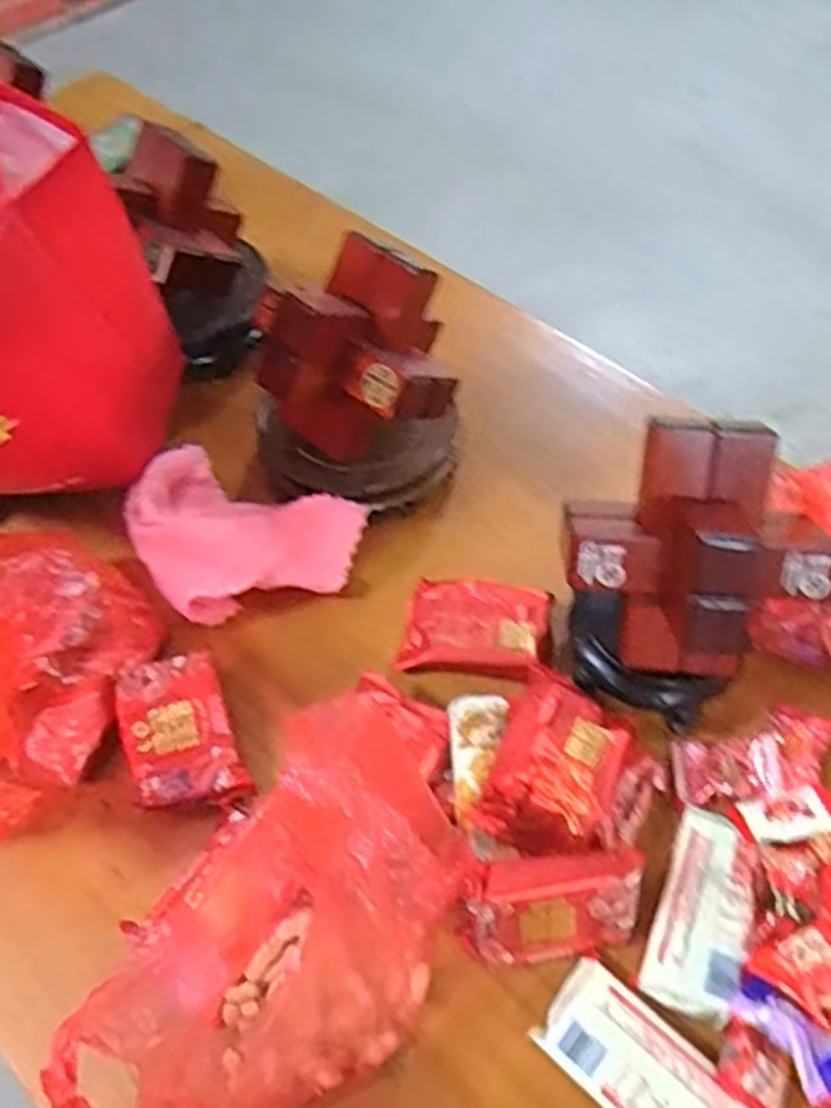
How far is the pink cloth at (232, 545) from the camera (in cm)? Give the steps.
Endpoints: (124, 503), (346, 585)
Actual span ≈ 20.6 cm
Span in pixels = √((346 − 124)² + (585 − 503)²) = 237 px
Focal length ≈ 880 px
Distance = focal length × actual span / span in pixels = 880 × 20.6 / 237 = 76.5 cm
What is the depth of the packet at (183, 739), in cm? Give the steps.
Endpoints: (170, 656), (220, 806)
Actual span ≈ 12.0 cm
Span in pixels = √((220 − 170)² + (806 − 656)²) = 158 px
Distance = focal length × actual span / span in pixels = 880 × 12.0 / 158 = 66.8 cm
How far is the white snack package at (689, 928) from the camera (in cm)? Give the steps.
Endpoints: (726, 817), (673, 1011)
Actual span ≈ 13.8 cm
Span in pixels = √((726 − 673)² + (1011 − 817)²) = 201 px
Distance = focal length × actual span / span in pixels = 880 × 13.8 / 201 = 60.4 cm
